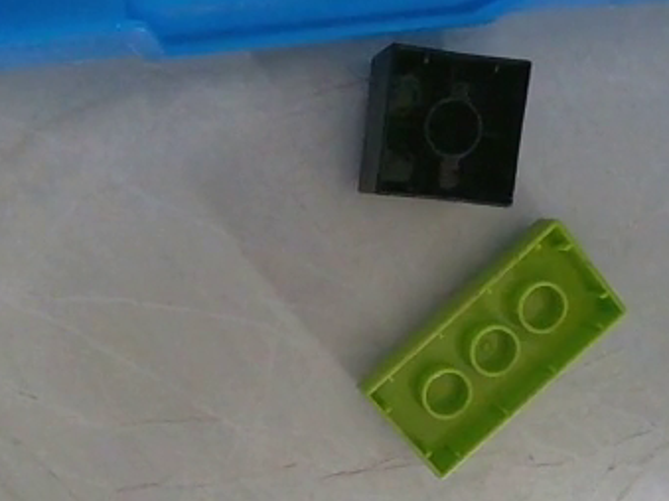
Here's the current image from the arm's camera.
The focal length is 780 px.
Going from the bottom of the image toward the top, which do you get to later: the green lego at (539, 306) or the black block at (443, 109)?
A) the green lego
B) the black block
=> B)
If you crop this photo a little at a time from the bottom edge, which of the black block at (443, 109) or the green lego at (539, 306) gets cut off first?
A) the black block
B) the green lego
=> B)
